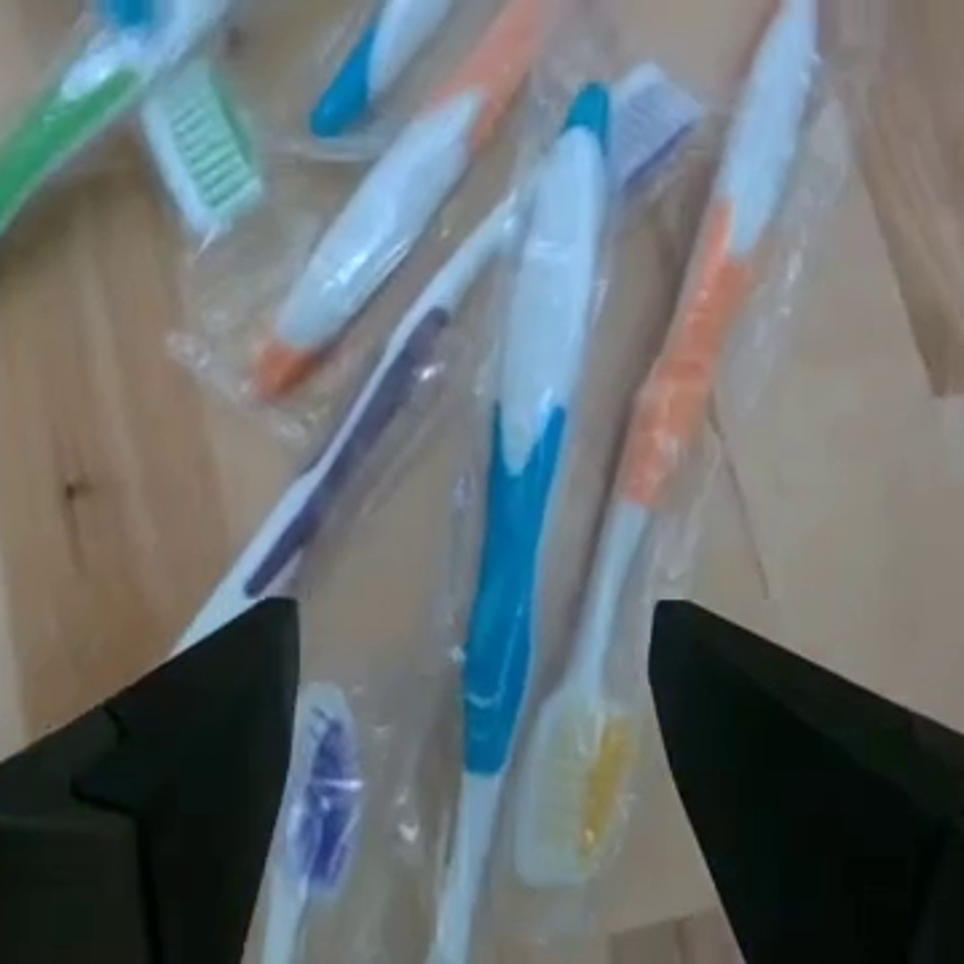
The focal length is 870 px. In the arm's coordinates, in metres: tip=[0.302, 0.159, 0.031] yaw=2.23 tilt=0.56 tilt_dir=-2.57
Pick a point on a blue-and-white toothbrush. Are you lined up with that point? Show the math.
Blue-and-white toothbrush: at (515, 483)
Where the gripper would land: (441, 641)
Offset right in the picture ≈ 0.011 m
Offset up in the picture ≈ 0.026 m
Picture right, in the arm's axes = (cos(yaw), sin(yaw)) = (cos(2.23), sin(2.23)) = (-0.612, 0.790)
Picture up, in the arm's axes = (-sin(yaw), cos(yaw)) = (-0.790, -0.612)
Move = offset right × picture right + offset up × picture up = 0.011 × (-0.612, 0.790) + 0.026 × (-0.790, -0.612) = (-0.027, -0.007) m
New position = tip + move = (0.302, 0.159) + (-0.027, -0.007) = (0.275, 0.152) m
Length of the move = √((-0.027)² + (-0.007)²) = 0.028 m
Lined up (within 0.02 m)? 0.028 ≥ 0.02, so no
